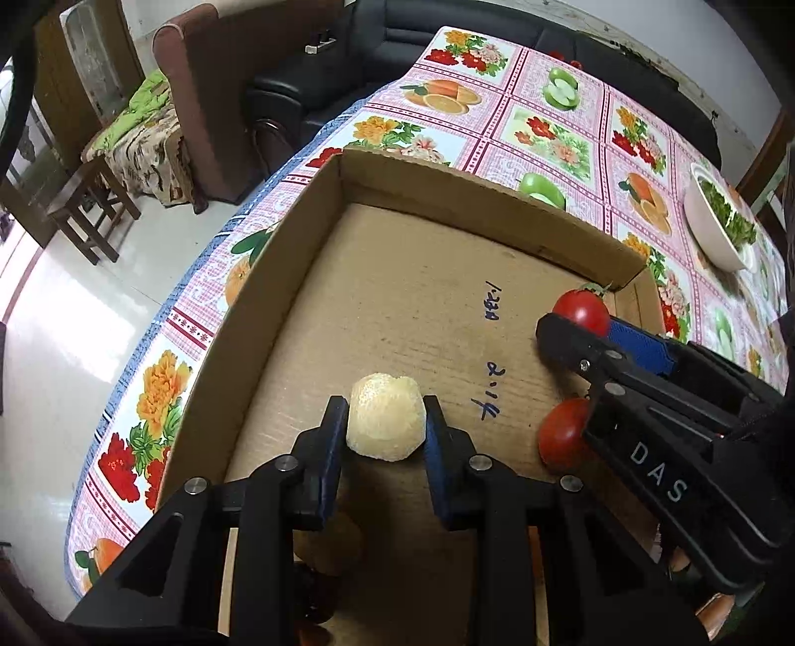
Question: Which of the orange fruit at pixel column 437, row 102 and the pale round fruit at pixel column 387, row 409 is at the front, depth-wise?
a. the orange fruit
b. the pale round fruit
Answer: b

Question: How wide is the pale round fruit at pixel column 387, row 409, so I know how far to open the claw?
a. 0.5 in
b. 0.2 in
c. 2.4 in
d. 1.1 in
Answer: d

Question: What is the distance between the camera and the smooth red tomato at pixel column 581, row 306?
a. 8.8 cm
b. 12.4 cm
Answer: b

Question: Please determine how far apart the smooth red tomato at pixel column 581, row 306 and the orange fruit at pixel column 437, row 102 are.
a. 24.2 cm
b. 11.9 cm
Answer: a

